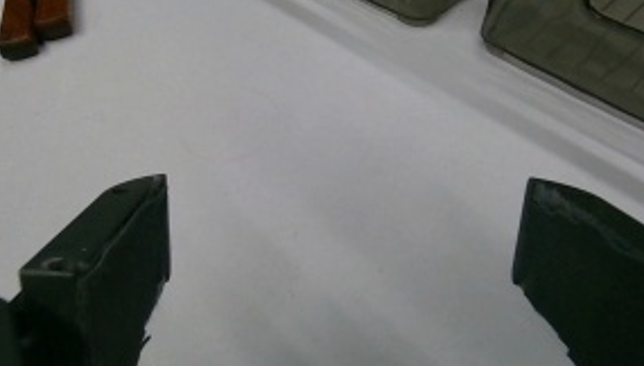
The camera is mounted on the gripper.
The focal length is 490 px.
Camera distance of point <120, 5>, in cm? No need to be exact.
24

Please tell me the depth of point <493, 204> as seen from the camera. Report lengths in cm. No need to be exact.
16

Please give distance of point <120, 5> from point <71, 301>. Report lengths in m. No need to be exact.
0.22

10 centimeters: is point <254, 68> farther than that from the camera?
Yes.

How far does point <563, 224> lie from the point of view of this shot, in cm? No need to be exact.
9

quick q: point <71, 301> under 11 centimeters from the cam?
Yes.

